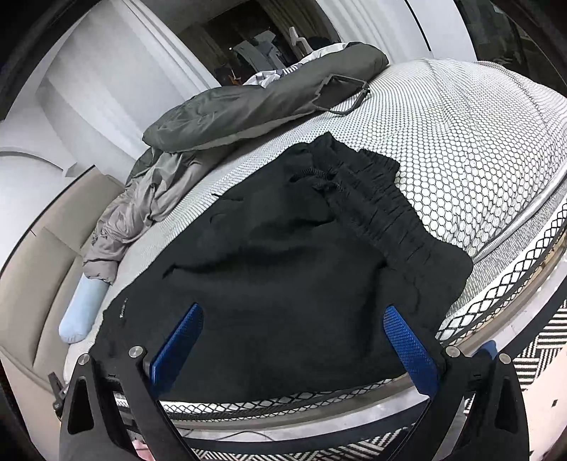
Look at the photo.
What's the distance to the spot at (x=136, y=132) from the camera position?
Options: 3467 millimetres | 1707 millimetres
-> 1707 millimetres
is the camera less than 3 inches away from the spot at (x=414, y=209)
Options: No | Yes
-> No
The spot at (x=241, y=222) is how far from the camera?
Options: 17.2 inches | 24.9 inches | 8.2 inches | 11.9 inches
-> 8.2 inches
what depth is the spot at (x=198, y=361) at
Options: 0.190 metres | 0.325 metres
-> 0.190 metres
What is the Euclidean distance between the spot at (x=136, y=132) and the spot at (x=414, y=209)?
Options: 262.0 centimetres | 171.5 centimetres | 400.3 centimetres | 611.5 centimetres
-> 262.0 centimetres
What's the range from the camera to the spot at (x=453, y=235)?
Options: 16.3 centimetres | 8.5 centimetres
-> 16.3 centimetres
